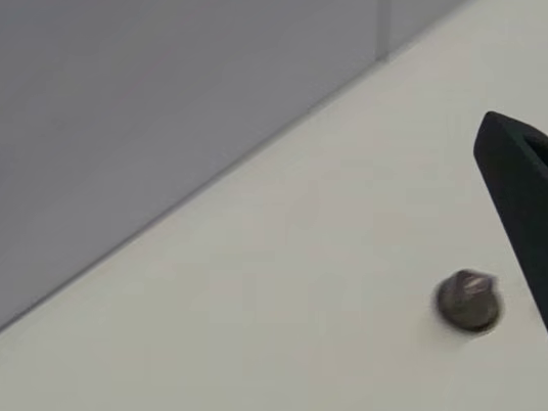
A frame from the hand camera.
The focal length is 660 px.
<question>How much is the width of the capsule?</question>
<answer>That'd be about 3.4 cm.</answer>
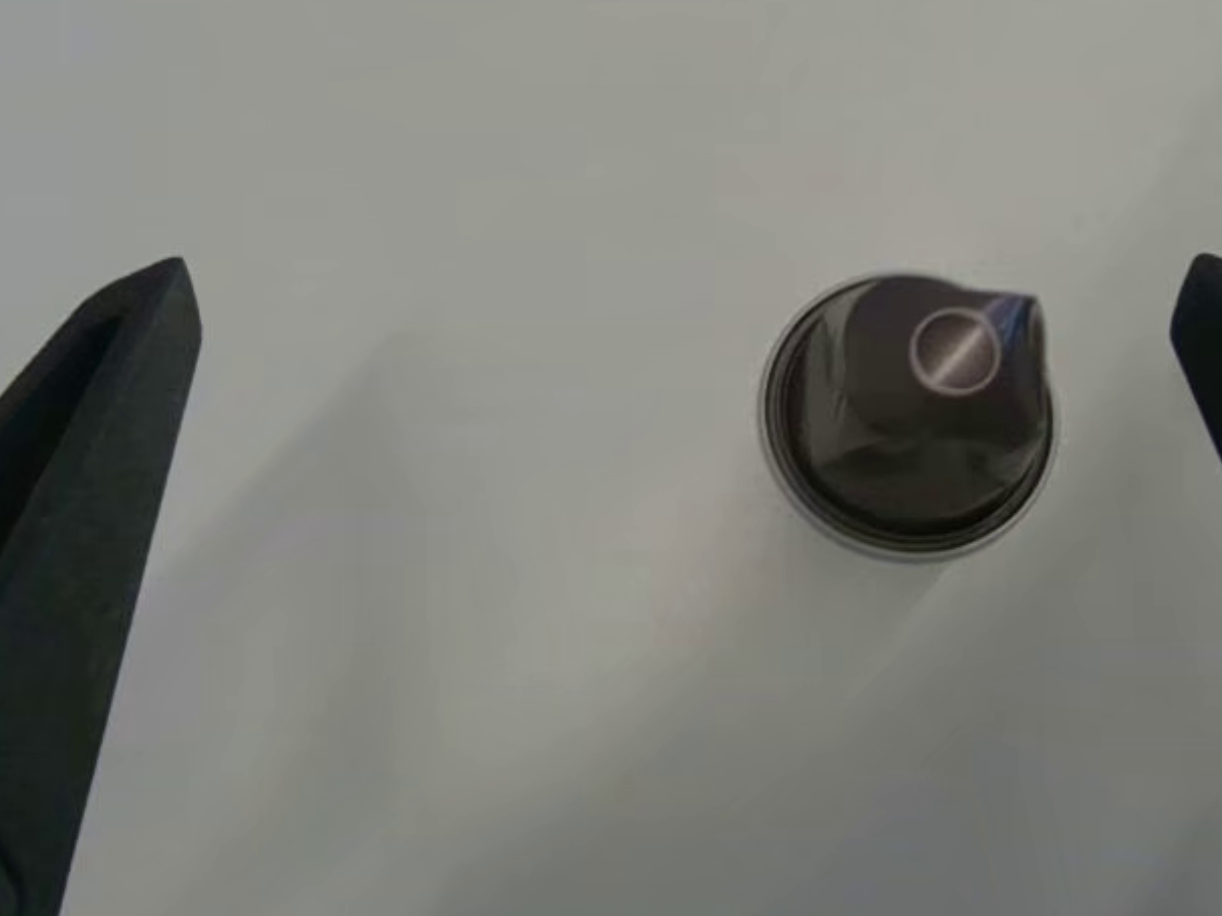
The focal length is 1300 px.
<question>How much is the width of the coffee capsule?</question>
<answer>That'd be about 3.7 cm.</answer>
